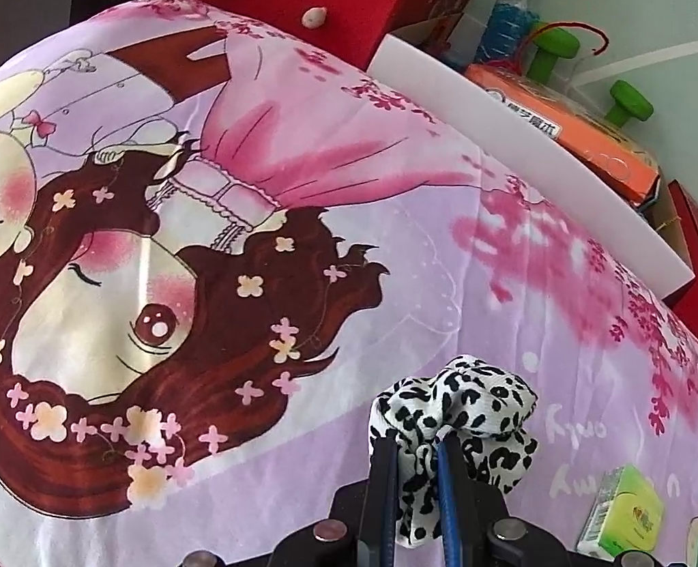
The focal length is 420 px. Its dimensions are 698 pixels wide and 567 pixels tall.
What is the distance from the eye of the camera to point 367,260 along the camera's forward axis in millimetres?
224

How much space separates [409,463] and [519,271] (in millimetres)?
194

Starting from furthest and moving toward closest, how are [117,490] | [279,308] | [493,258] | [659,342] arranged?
[659,342] > [493,258] > [279,308] > [117,490]

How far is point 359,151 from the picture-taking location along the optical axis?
277 mm

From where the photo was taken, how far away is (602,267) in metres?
0.328

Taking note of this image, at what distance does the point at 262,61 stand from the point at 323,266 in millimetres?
204

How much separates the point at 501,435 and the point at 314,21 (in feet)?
1.375

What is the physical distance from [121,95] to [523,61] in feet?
1.776

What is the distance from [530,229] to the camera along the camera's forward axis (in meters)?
0.305

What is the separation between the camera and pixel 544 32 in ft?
1.514

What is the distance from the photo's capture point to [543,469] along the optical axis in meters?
0.189

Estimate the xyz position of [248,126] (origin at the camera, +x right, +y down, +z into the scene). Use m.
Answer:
(-0.066, -0.101, 0.252)

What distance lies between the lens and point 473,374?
0.424 ft

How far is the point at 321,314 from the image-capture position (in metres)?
0.194

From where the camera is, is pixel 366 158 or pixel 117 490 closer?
pixel 117 490

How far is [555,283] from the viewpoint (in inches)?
11.05

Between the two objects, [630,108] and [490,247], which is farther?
[630,108]

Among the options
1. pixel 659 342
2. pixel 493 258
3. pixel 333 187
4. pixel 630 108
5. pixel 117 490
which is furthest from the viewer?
pixel 630 108

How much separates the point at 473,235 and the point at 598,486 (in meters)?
0.182

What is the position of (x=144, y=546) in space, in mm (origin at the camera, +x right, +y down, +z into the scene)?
(-77, 88, 115)

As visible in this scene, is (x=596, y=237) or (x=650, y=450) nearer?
(x=650, y=450)

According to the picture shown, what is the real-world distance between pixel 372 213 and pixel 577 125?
281 millimetres

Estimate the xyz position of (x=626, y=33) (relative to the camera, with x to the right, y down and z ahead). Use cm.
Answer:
(39.3, -40.7, 45.4)
